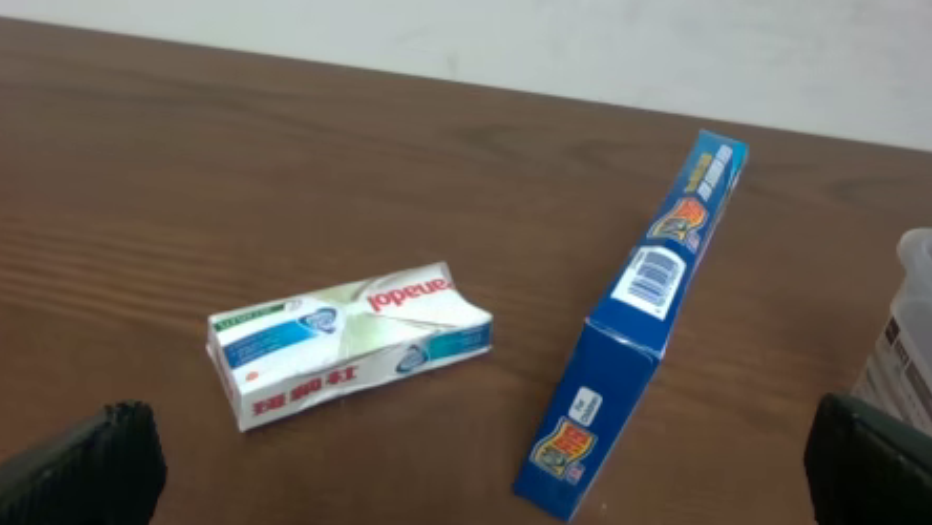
Camera-to-blue box @ (628, 324) range in cm? Use a full sentence. In camera coordinates, the blue box @ (628, 324) has a depth of 21.3 centimeters.
Camera-to-white Panadol box @ (307, 347) range in cm? Use a full sentence. In camera coordinates, the white Panadol box @ (307, 347) has a depth of 28.4 centimeters.
Width across the white Panadol box @ (307, 347), please. Measure in cm. Use a full sentence. The real-world width of the white Panadol box @ (307, 347) is close to 4.8 centimeters.
Would you mind estimating how wide the blue box @ (628, 324) is in cm? Use a full sentence. To grasp the blue box @ (628, 324), the gripper must open about 2.3 centimeters.
The length of the blue box @ (628, 324) is what in cm? Use a full sentence. The real-world length of the blue box @ (628, 324) comes to approximately 18.4 centimeters.
What is the longest dimension of the white Panadol box @ (307, 347) in cm? Use a full sentence. The overall length of the white Panadol box @ (307, 347) works out to 11.0 centimeters.
